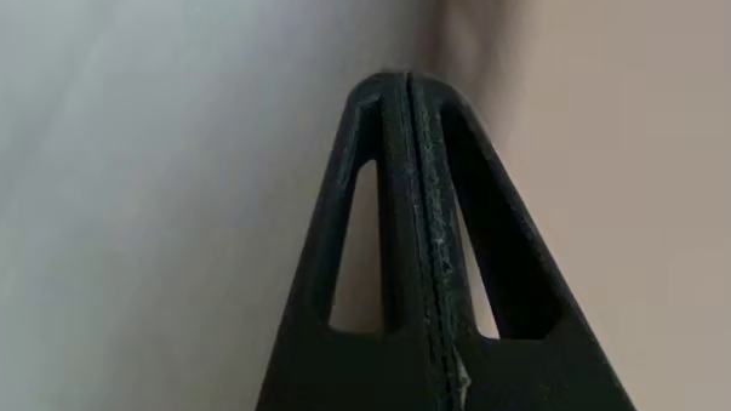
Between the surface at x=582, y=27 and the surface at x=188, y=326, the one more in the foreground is the surface at x=582, y=27.
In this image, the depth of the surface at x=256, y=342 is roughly 309 millimetres.
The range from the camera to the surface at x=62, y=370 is 294 millimetres.
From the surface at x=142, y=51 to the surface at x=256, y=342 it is 119 millimetres.
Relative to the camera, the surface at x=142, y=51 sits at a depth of 276 millimetres.
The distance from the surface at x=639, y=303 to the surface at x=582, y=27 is 88 millimetres.
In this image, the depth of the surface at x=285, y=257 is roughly 304 millimetres.
